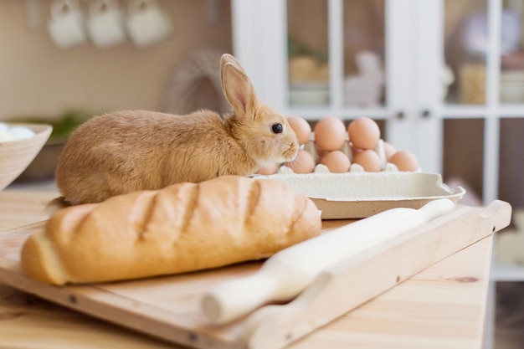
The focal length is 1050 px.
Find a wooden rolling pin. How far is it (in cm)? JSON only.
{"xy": [311, 262], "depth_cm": 95.2}
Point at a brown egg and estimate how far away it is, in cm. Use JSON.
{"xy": [330, 133], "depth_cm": 130.6}
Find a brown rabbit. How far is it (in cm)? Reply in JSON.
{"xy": [173, 145], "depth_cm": 115.0}
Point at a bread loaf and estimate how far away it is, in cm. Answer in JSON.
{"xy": [169, 231], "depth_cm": 99.6}
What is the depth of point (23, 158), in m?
1.312
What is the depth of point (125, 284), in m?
0.991
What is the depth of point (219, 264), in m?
1.020
